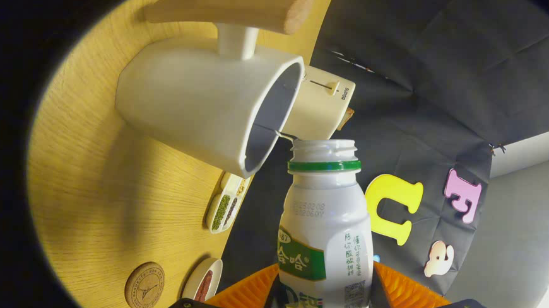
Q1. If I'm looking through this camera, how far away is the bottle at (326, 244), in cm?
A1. approximately 8.6 cm

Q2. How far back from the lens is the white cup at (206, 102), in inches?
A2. approximately 4.4 in

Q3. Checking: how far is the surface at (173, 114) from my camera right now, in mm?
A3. approximately 122 mm

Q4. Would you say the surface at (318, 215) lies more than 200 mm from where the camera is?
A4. no

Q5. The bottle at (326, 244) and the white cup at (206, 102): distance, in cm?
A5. approximately 10.8 cm

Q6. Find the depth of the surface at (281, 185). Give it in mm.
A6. approximately 846 mm

